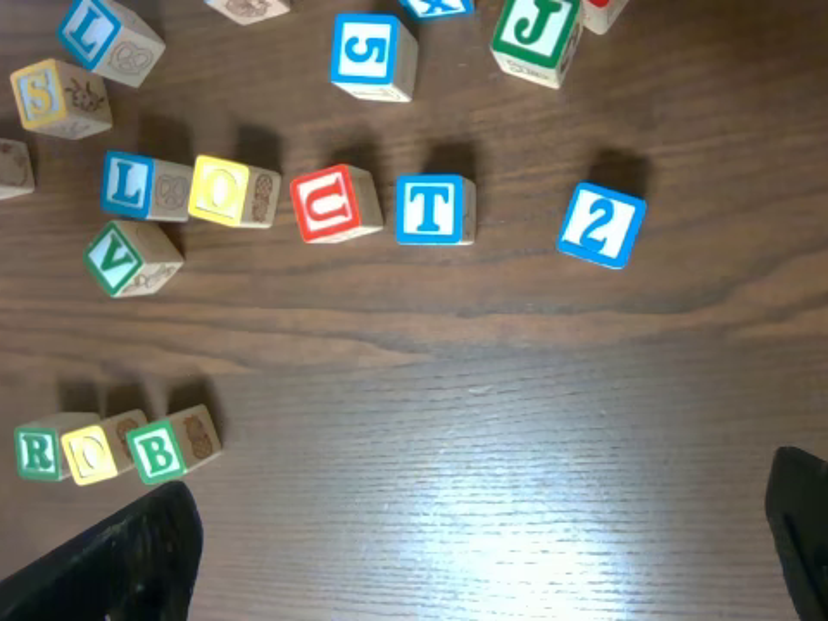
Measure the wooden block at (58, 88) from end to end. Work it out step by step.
Physical size ≈ 4.2 cm
Edge pixels: (51, 60), (72, 139)
Size in the image = √((72 − 51)² + (139 − 60)²) = 82 px
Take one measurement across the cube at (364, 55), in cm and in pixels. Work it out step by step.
Physical size ≈ 3.8 cm
Edge pixels: (333, 52), (416, 61)
Size in the image = √((416 − 333)² + (61 − 52)²) = 83 px
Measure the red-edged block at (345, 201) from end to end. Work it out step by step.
Physical size ≈ 3.9 cm
Edge pixels: (297, 214), (376, 194)
Size in the image = √((376 − 297)² + (214 − 194)²) = 81 px
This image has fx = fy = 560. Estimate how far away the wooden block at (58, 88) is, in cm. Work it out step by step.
Distance from the camera = focal length × physical size / size in the image = 560 × 4.2 / 82 = 28.7 cm
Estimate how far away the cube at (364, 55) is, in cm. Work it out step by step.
Distance from the camera = focal length × physical size / size in the image = 560 × 3.8 / 83 = 25.6 cm
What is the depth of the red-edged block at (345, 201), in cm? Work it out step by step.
Distance from the camera = focal length × physical size / size in the image = 560 × 3.9 / 81 = 27.0 cm
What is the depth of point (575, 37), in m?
0.243
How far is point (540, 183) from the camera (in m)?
0.266
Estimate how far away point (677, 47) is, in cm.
24.7
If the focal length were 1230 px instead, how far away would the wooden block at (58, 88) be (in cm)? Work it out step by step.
Distance from the camera = focal length × physical size / size in the image = 1230 × 4.2 / 82 = 63.0 cm
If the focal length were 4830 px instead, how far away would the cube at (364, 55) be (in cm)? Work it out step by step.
Distance from the camera = focal length × physical size / size in the image = 4830 × 3.8 / 83 = 221.1 cm
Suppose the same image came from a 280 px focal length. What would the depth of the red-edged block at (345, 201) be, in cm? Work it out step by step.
Distance from the camera = focal length × physical size / size in the image = 280 × 3.9 / 81 = 13.5 cm
